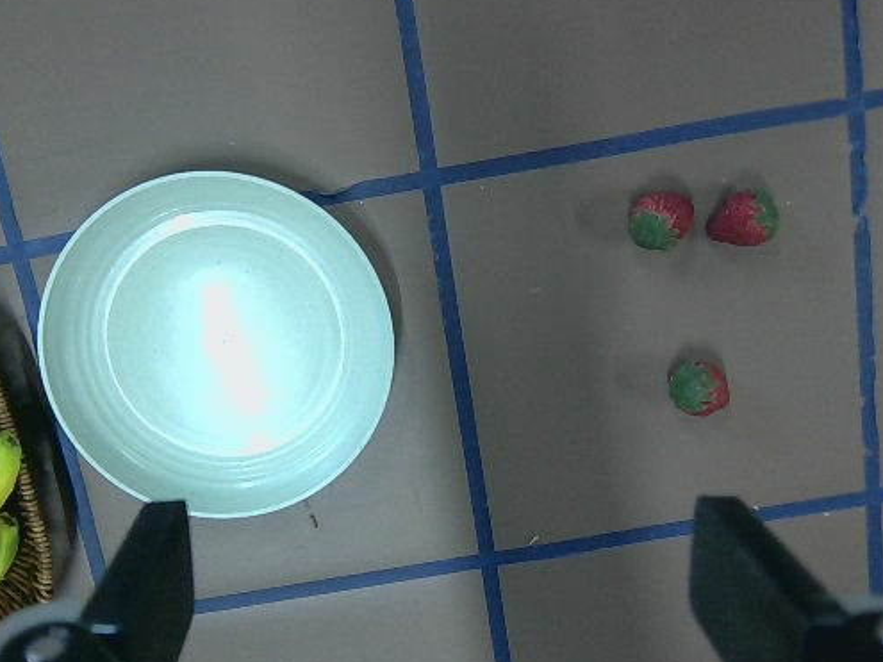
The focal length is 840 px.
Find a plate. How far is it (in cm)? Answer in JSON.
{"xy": [218, 343], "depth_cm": 47.7}
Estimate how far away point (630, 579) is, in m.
0.518
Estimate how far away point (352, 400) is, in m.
0.475
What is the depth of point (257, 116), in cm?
45.8
